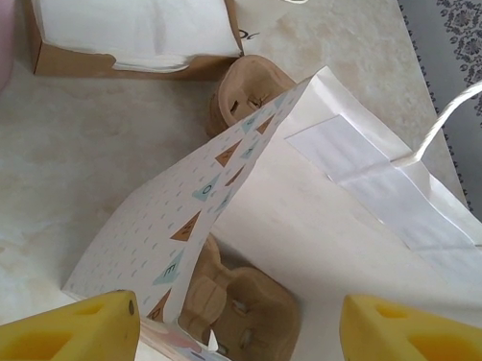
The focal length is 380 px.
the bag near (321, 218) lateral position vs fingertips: Right: 5.4 centimetres
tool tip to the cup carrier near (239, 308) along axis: 22.4 centimetres
